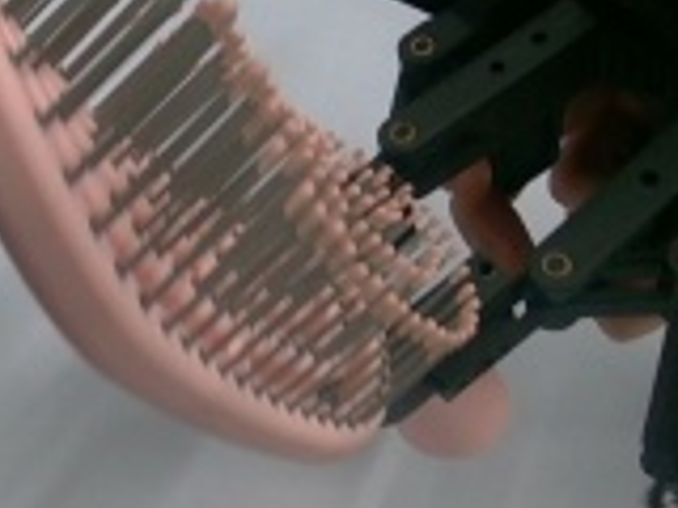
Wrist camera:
Distance from camera to pixel (x=103, y=433): does it exceed 500 millimetres? Yes or no?
no

Distance from camera to pixel (x=197, y=493): does it exceed 400 millimetres? Yes or no?
no

Distance from camera to pixel (x=476, y=95): does it exceed 500 millimetres? Yes or no?
no

Distance from camera to pixel (x=489, y=467): does it exceed 140 millimetres? Yes or no?
yes

